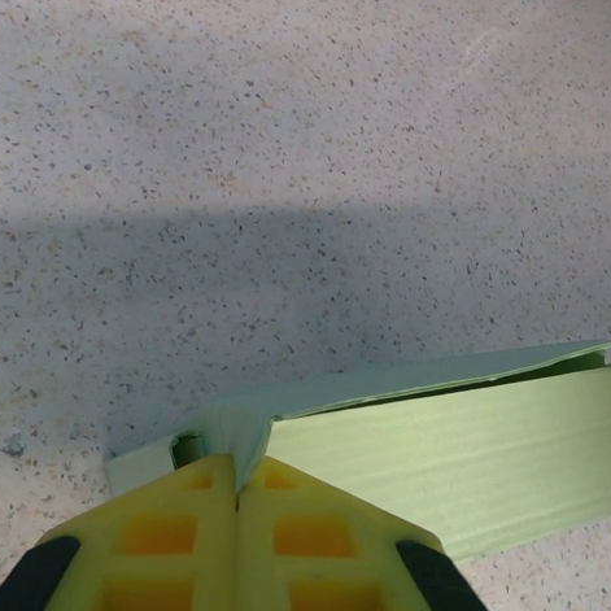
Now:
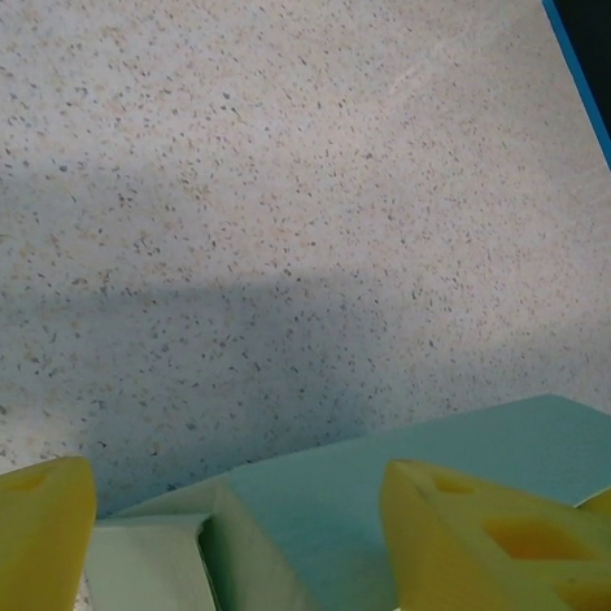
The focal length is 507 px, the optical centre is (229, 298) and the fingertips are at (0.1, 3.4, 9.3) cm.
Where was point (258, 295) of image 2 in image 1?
[290, 276]
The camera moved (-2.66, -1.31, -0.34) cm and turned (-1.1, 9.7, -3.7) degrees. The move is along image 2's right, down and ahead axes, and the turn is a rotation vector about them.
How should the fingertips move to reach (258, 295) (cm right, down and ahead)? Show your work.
Match in image 1: (290, 276)
Lens distortion: small
Corrected for the turn = (290, 276) rotated by (1.1, -9.7, 3.7) degrees = (206, 268)
Parallax in x = 206 - 258 = -52 px
Pixels from centre = 206 - 229 = -23 px
Depth = (focal length × move right - pixels from centre × move ahead) / parallax = (507 × (-2.66) - (-23) × (-0.34)) / (-52) = (-1348.62 - 7.82) / (-52) = -1356.44 / (-52) = 26.1 cm
Right of the camera = (x - centre x) × depth / focal length = (258 - 229) × 26.1 / 507 = 1.5 cm
Down from the camera = (y - centre y) × depth / focal length = (295 - 298) × 26.1 / 507 = -0.2 cm
Offset = (right, down, depth) - fingertips = (1.5, -0.2, 26.1) - (0.1, 3.4, 9.3) = (1.4, -3.6, 16.8) cm
Between the fingers? no
